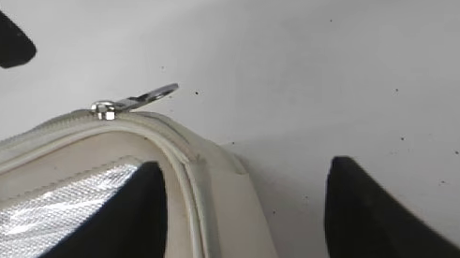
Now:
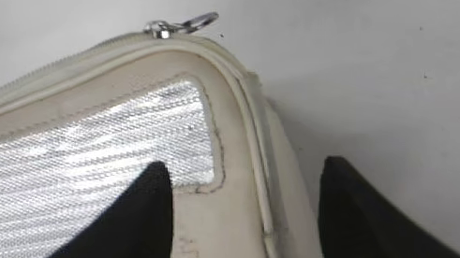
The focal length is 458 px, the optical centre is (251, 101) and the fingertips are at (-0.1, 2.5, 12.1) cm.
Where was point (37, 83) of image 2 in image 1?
out of view
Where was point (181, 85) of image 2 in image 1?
[125, 169]
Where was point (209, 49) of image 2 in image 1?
[155, 131]
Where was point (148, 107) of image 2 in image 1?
[91, 191]
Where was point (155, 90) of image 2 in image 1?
[99, 173]
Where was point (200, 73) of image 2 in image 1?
[145, 156]
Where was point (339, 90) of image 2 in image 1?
[314, 151]
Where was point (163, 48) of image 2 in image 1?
[108, 129]
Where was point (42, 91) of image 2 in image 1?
out of view
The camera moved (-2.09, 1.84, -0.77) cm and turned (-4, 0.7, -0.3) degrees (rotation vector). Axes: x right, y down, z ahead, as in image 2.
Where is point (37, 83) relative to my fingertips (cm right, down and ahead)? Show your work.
Match in image 1: out of view, so can't triangulate
Estimated depth ~ 17.0 cm
Right of the camera = (x - centre x) * depth / focal length = (37 - 251) * 17.0 / 458 = -7.9 cm
Down from the camera = (y - centre y) * depth / focal length = (83 - 101) * 17.0 / 458 = -0.7 cm
From the fingertips = (right, down, depth) - fingertips = (-7.9, -0.7, 17.0) - (-0.1, 2.5, 12.1) = (-7.8, -3.2, 4.9) cm
Between the fingers? no
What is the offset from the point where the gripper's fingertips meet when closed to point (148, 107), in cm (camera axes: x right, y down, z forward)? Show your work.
Match in image 1: (91, 191)
Lens distortion: small
With the camera's turn undone = (91, 191) rotated by (4, -0.7, 0.3) degrees = (86, 158)
Shift in x = 86 - 148 = -62 px
Pixels from centre = 86 - 251 = -165 px
Depth = (focal length * move right - pixels from centre * move ahead) / shift = (458 * (-2.09) - (-165) * (-0.77)) / (-62) = (-957.22 - 127.05) / (-62) = -1084.27 / (-62) = 17.5 cm
Right of the camera = (x - centre x) * depth / focal length = (148 - 251) * 17.5 / 458 = -3.9 cm
Down from the camera = (y - centre y) * depth / focal length = (107 - 101) * 17.5 / 458 = 0.2 cm
From the fingertips = (right, down, depth) - fingertips = (-3.9, 0.2, 17.5) - (-0.1, 2.5, 12.1) = (-3.8, -2.3, 5.4) cm
Between the fingers? no
